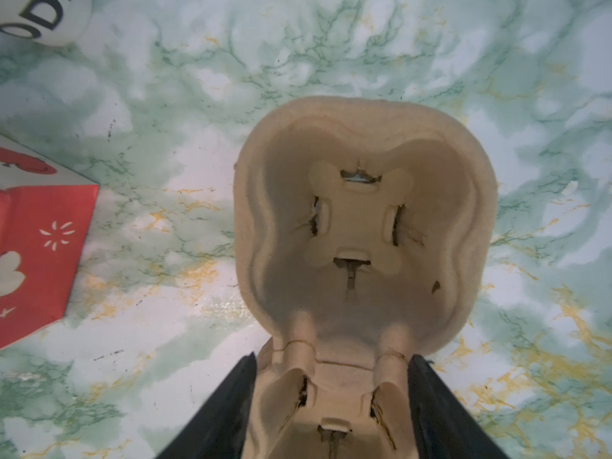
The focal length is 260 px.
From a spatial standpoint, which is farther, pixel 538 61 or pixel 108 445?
pixel 108 445

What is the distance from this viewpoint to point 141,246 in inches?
7.73

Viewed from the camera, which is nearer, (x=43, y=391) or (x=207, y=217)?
(x=207, y=217)

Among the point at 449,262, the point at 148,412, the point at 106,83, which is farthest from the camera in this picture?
the point at 148,412

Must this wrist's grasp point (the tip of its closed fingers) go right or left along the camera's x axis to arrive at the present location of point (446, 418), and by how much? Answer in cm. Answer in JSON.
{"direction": "right", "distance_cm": 2.6}

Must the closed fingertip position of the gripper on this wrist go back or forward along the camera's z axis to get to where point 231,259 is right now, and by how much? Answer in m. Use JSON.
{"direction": "forward", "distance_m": 0.094}

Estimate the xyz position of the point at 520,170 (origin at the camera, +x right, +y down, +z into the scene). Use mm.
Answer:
(142, -36, 159)

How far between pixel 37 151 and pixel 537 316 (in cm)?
37.0

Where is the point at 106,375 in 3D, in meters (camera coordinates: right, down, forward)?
(-0.157, 0.107, 0.216)

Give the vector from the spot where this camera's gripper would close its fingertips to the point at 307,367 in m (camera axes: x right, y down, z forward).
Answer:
(-0.007, 0.003, 0.008)

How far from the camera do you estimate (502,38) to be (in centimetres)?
14.8

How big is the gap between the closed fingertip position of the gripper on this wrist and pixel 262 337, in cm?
11.1

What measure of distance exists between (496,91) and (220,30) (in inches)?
7.07

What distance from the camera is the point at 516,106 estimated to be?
0.502ft

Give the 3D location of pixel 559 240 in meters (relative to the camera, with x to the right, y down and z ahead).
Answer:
(0.173, 0.007, 0.163)

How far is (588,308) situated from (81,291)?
0.371m

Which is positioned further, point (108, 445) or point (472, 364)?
point (108, 445)

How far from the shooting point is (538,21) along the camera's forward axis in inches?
5.68

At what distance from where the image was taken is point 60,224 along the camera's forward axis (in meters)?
0.175

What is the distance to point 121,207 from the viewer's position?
0.634 ft

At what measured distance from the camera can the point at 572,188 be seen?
0.514 ft

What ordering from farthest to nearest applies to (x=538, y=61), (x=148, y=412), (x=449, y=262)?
1. (x=148, y=412)
2. (x=538, y=61)
3. (x=449, y=262)

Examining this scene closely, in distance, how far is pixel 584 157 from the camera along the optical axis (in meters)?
0.153

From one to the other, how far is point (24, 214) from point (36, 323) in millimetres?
82

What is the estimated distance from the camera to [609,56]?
0.468ft

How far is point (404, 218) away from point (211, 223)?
0.429 feet

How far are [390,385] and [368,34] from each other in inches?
7.24
